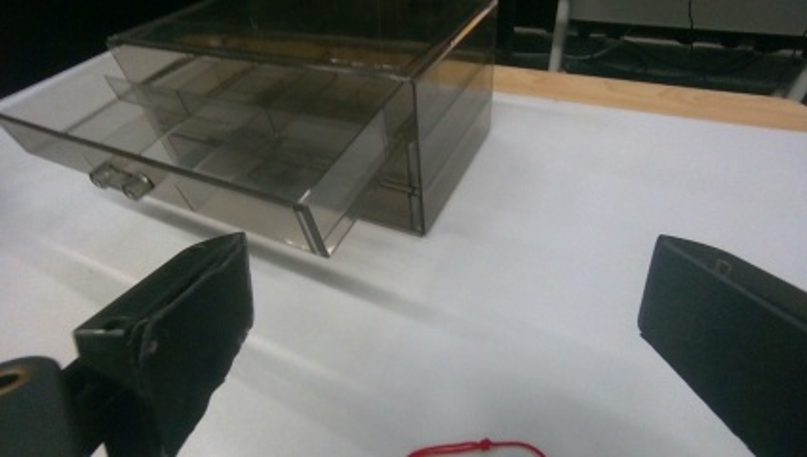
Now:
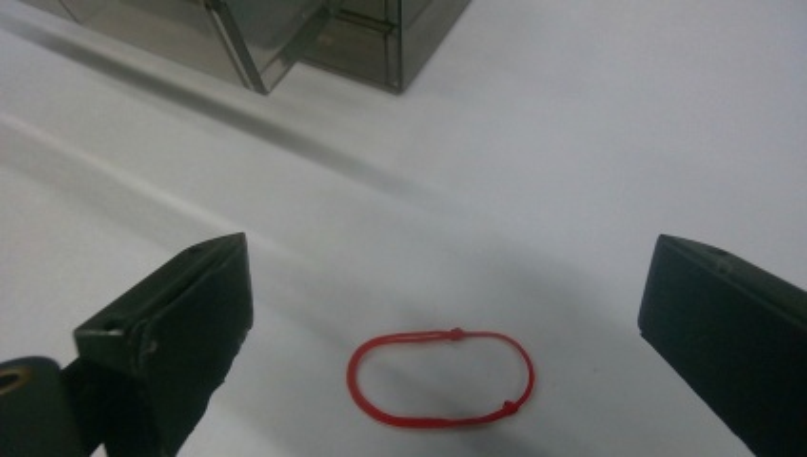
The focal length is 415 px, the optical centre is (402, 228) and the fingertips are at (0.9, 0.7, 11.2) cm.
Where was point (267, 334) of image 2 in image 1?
[323, 449]
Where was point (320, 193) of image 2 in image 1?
[362, 322]
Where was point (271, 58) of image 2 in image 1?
[335, 223]
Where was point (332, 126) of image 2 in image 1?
[369, 266]
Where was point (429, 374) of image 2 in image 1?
out of view
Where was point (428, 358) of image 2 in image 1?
out of view
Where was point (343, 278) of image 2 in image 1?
[385, 397]
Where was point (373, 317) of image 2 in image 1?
[412, 430]
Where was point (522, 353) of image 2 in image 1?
out of view
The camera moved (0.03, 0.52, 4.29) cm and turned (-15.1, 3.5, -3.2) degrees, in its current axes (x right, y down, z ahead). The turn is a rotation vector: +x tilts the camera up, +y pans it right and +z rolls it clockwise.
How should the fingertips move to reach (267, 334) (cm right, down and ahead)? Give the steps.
In image 1: (323, 449)
Lens distortion: small
With the camera's turn undone = (323, 449) rotated by (15.1, -3.5, 3.2) degrees = (297, 320)
Shift in x = 297 - 267 = 30 px
Pixels from centre = 297 - 402 = -105 px
Depth = (focal length · move right - pixels from centre · move ahead) / shift = (415 · 0.03 - (-105) · 4.29) / 30 = (12.45 - (-450.45)) / 30 = 462.9 / 30 = 15.4 cm
Right of the camera = (x - centre x) · depth / focal length = (267 - 402) · 15.4 / 415 = -5.0 cm
Down from the camera = (y - centre y) · depth / focal length = (334 - 228) · 15.4 / 415 = 3.9 cm
From the fingertips = (right, down, depth) - fingertips = (-5.0, 3.9, 15.4) - (0.9, 0.7, 11.2) = (-5.9, 3.2, 4.2) cm
Is that point where the fingertips would close? no
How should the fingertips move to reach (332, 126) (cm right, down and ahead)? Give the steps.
In image 1: (369, 266)
Lens distortion: small
With the camera's turn undone = (369, 266) rotated by (15.1, -3.5, 3.2) degrees = (344, 153)
Shift in y = 153 - 126 = 27 px
Pixels from centre = 153 - 228 = -75 px
Depth = (focal length · move down - pixels from centre · move ahead) / shift = (415 · 0.52 - (-75) · 4.29) / 27 = (215.8 - (-321.75)) / 27 = 537.55 / 27 = 19.9 cm
Right of the camera = (x - centre x) · depth / focal length = (332 - 402) · 19.9 / 415 = -3.4 cm
Down from the camera = (y - centre y) · depth / focal length = (126 - 228) · 19.9 / 415 = -4.9 cm
From the fingertips = (right, down, depth) - fingertips = (-3.4, -4.9, 19.9) - (0.9, 0.7, 11.2) = (-4.3, -5.6, 8.7) cm
Is that point where the fingertips would close? no
